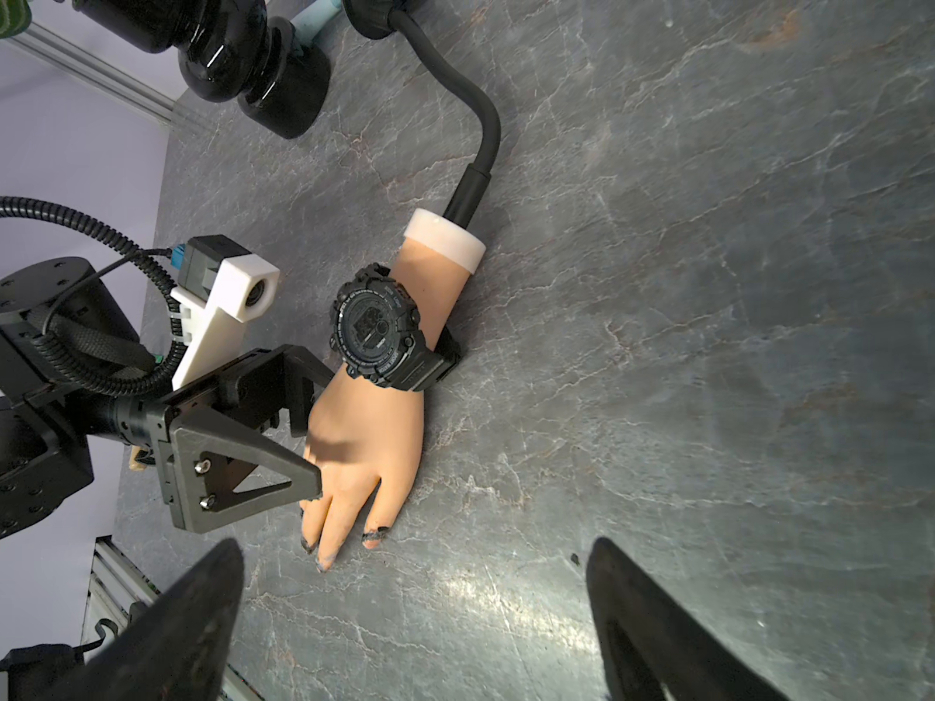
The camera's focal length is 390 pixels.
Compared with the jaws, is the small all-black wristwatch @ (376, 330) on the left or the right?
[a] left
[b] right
[a] left
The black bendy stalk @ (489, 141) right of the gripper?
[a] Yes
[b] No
[a] Yes
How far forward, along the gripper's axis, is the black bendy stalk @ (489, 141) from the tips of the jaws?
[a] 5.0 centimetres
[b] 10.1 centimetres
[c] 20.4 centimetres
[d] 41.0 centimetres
[c] 20.4 centimetres
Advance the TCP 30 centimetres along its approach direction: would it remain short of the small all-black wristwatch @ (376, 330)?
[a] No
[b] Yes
[a] No
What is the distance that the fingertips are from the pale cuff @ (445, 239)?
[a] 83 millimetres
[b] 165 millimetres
[b] 165 millimetres
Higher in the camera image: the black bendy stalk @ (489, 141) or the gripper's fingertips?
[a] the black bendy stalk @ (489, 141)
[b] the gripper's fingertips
[a] the black bendy stalk @ (489, 141)
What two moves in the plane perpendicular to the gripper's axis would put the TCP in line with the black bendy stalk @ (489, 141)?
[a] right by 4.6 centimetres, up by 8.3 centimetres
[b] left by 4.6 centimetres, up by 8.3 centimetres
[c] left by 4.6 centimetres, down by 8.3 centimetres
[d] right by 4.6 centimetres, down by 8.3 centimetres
[a] right by 4.6 centimetres, up by 8.3 centimetres
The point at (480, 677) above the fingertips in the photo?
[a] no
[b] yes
[a] no
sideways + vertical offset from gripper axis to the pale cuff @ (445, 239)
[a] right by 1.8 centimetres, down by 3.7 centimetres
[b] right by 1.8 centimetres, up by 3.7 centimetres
[b] right by 1.8 centimetres, up by 3.7 centimetres
